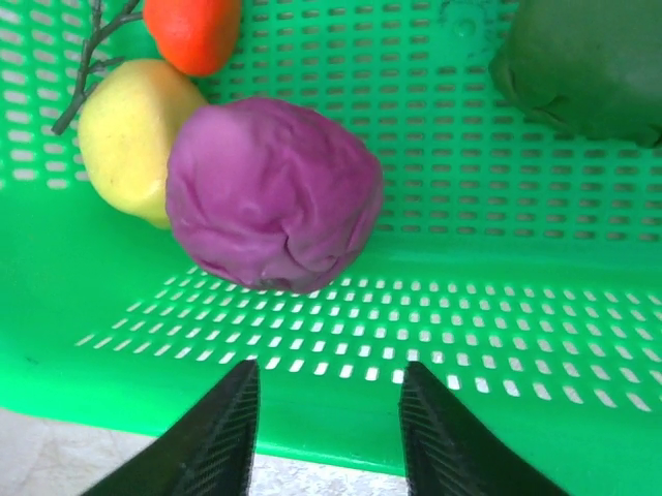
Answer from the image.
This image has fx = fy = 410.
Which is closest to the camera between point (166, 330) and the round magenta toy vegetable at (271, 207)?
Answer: the round magenta toy vegetable at (271, 207)
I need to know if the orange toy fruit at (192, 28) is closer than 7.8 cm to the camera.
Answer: nope
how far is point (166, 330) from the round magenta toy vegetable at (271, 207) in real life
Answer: 7.0 cm
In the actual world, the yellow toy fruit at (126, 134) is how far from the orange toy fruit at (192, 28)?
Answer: 4.7 cm
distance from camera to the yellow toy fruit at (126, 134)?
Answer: 15.3 cm
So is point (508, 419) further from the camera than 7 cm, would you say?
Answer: yep
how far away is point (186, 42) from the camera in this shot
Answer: 15.5 cm
